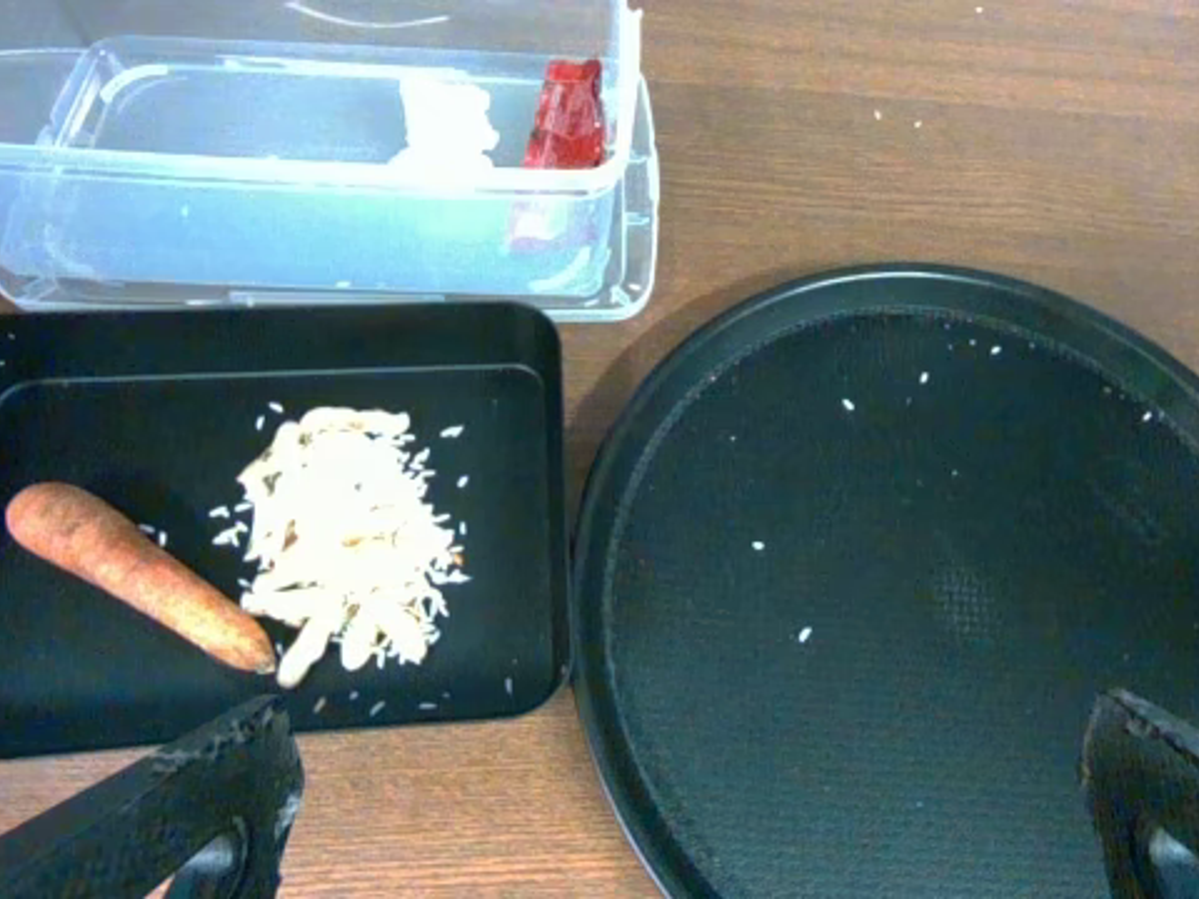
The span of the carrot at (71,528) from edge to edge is 0.9 inches.
